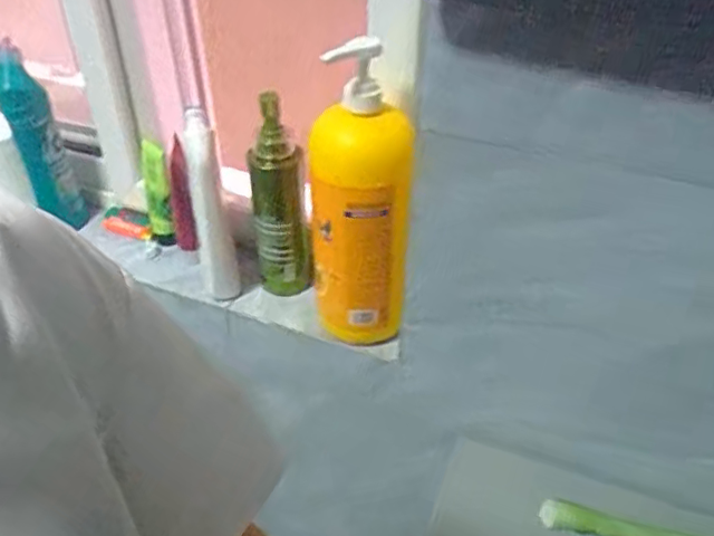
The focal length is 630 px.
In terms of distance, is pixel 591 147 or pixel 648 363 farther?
pixel 648 363

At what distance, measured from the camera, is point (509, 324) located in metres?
0.561

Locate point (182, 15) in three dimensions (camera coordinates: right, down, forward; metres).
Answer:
(-0.202, -0.292, 0.729)

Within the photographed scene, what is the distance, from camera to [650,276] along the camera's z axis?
0.480 m

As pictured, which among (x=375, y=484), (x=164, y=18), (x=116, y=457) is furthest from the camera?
(x=375, y=484)

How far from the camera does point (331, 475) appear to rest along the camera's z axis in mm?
834

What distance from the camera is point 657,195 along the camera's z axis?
43.7 centimetres

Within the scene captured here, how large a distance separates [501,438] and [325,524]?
0.334 metres

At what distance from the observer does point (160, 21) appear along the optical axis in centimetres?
71.7

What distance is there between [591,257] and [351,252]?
21.8cm

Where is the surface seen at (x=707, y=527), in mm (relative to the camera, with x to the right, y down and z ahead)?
(350, 259, 629)

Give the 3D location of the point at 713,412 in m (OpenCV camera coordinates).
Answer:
(0.306, 0.124, 0.541)

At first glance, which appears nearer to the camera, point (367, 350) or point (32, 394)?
point (32, 394)

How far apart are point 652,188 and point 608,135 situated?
53 mm

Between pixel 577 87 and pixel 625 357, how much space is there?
0.813 ft

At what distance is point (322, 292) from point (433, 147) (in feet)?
0.724

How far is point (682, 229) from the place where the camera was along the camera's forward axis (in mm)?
449

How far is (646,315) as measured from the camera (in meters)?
0.496

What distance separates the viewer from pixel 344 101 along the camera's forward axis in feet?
1.763

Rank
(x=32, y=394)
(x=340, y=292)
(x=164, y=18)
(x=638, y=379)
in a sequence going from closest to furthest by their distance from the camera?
(x=32, y=394), (x=638, y=379), (x=340, y=292), (x=164, y=18)

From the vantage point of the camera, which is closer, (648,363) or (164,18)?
(648,363)

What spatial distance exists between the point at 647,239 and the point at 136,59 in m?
0.579

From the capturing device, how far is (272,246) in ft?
2.286
